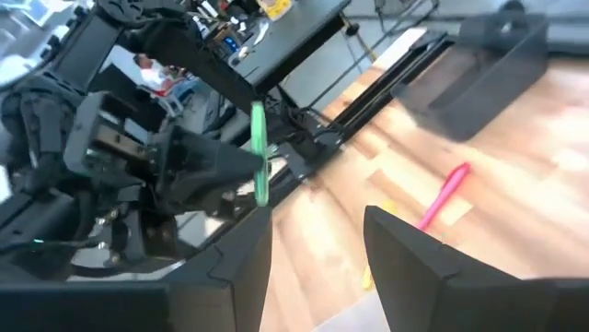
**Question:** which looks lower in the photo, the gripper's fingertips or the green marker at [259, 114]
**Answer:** In the photo, the gripper's fingertips appear lower than the green marker at [259, 114].

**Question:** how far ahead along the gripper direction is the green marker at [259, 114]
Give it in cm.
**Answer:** About 15 cm.

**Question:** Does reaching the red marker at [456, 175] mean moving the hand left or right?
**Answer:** Pretty sure it's right.

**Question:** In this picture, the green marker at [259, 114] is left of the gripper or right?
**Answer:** Confirmed: left.

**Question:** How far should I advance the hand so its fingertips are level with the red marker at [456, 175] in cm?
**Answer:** Looks like 29 cm.

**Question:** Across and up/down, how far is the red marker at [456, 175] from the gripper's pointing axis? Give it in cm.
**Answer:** Move the gripper 22 cm to the right and 10 cm down.

